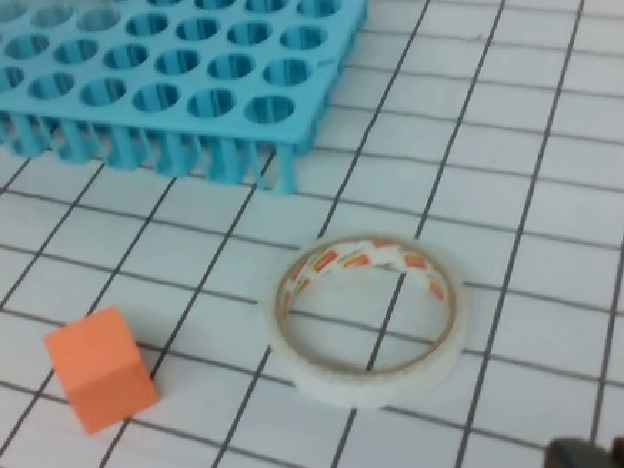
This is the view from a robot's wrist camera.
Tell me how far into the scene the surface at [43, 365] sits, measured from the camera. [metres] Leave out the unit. 0.409
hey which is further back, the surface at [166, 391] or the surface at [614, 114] surface at [614, 114]
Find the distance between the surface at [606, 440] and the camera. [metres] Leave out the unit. 0.368
